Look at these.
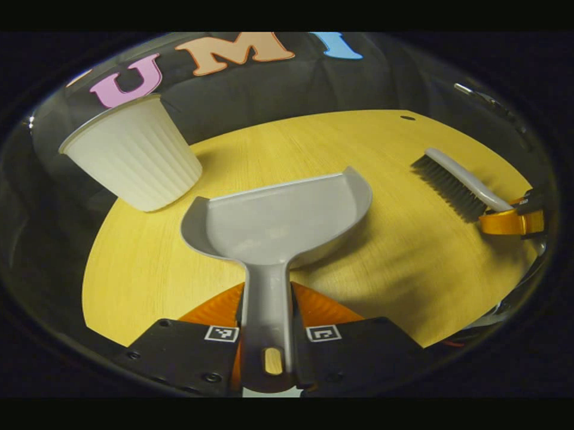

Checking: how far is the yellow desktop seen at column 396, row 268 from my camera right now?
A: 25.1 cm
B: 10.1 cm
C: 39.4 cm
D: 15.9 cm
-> D
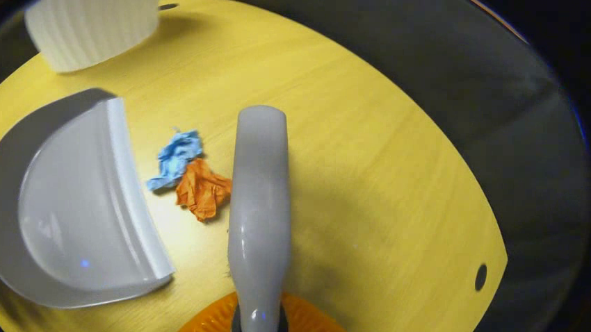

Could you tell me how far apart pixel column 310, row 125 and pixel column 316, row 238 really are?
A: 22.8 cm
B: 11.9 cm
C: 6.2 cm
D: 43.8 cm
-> B
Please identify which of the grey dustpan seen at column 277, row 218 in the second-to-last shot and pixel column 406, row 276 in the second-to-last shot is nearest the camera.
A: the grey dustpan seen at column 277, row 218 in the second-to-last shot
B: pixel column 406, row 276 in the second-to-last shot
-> B
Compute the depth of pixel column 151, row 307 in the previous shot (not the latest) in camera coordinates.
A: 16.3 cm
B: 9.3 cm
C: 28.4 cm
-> A
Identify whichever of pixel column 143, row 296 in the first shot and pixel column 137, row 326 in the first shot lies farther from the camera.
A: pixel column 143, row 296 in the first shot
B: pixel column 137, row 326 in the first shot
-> A
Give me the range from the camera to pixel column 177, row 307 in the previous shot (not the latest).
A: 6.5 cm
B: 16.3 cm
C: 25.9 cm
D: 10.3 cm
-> B
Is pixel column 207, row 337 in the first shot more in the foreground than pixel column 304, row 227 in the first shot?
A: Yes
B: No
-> A
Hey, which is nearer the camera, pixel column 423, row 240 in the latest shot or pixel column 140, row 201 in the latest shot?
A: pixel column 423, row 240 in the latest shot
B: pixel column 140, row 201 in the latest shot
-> B
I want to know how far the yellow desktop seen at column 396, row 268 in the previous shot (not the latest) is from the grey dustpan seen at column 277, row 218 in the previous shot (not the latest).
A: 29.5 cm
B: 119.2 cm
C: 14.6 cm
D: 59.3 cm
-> C
